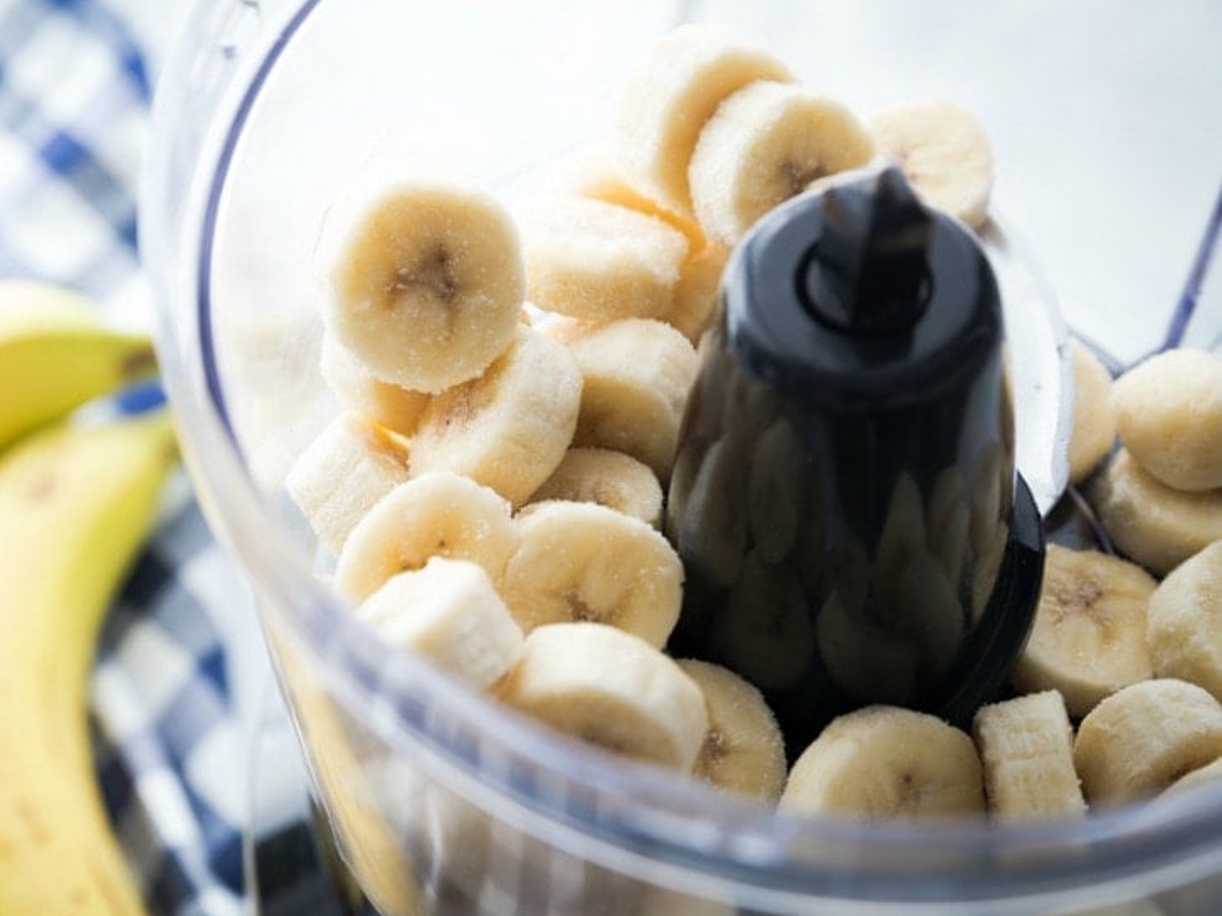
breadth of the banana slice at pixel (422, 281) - 3.3 centimeters
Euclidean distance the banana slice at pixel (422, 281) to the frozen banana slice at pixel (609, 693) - 7.9 centimeters
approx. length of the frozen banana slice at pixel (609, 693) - 2.9 centimeters
